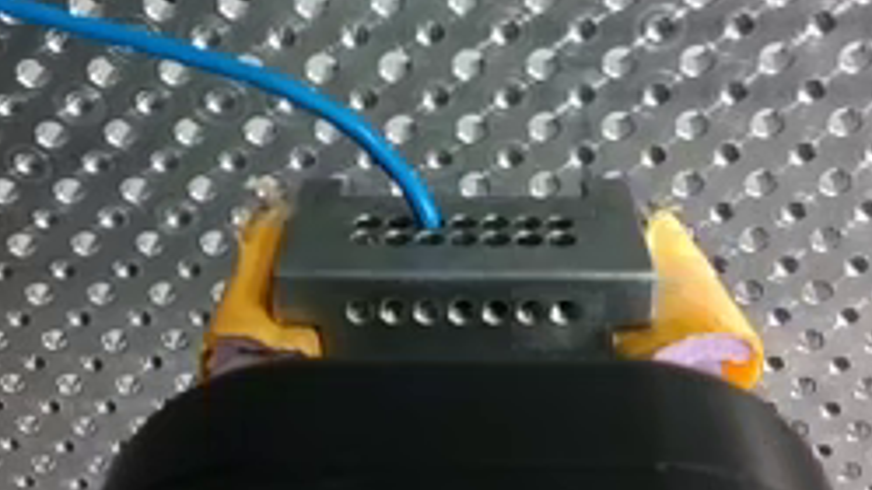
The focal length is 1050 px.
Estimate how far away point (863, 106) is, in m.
0.28
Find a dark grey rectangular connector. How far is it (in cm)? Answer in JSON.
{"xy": [520, 281], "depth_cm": 12.0}
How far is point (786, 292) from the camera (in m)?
0.32
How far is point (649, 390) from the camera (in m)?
0.09
